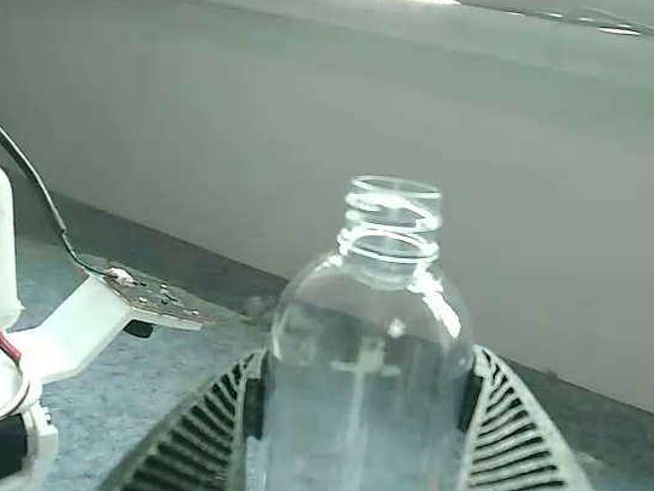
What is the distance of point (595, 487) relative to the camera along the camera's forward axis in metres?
0.34

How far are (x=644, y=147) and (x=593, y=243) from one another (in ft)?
0.26

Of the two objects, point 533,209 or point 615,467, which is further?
point 533,209

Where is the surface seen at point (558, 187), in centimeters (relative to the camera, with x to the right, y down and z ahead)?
(18.1, -4.6, 41.9)

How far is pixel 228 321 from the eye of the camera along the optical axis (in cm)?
45.4

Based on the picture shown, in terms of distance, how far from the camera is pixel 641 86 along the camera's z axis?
0.37 metres

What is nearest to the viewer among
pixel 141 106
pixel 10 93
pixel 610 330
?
pixel 610 330

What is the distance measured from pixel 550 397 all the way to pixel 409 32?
305 millimetres

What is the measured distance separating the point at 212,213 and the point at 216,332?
0.18m

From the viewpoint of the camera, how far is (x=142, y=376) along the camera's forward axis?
37.0 centimetres

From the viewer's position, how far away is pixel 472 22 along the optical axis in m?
0.39

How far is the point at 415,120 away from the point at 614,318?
227mm

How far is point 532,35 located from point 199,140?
1.093 feet

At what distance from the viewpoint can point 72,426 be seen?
319mm

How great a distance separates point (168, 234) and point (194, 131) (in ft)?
0.39

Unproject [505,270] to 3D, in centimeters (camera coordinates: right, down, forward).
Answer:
(15.0, 2.1, 45.4)

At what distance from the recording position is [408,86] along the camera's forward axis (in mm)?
455

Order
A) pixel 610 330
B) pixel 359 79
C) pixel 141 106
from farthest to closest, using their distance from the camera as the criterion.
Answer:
pixel 141 106, pixel 359 79, pixel 610 330

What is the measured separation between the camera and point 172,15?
1.775 feet

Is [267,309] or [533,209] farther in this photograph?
[267,309]

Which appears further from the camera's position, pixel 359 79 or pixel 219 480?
pixel 359 79

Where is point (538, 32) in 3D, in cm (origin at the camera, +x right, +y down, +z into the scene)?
(14.4, -14.6, 37.0)

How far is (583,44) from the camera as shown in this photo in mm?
361
